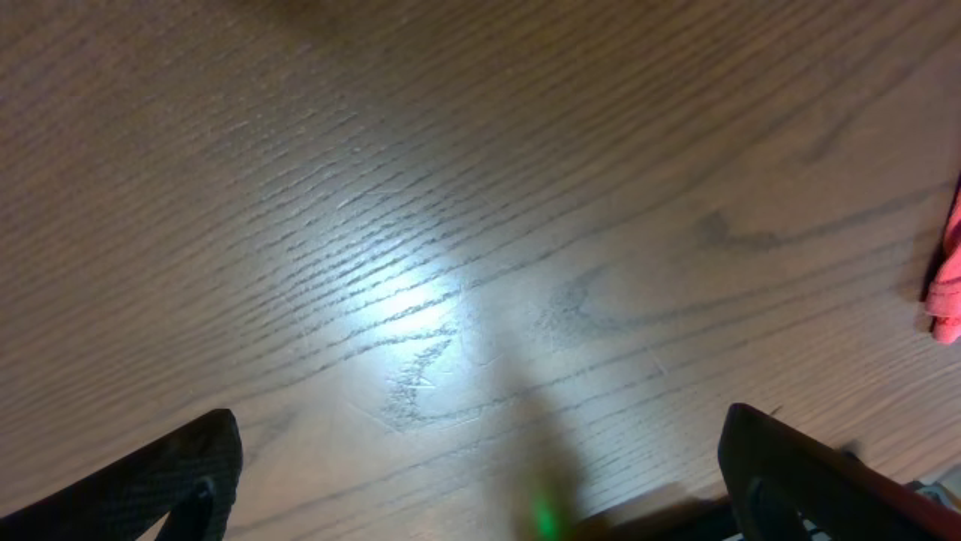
the fabric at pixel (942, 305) side-to-side offset from the jaws: 24 cm to the right
axial distance tip to the fabric: 14 cm
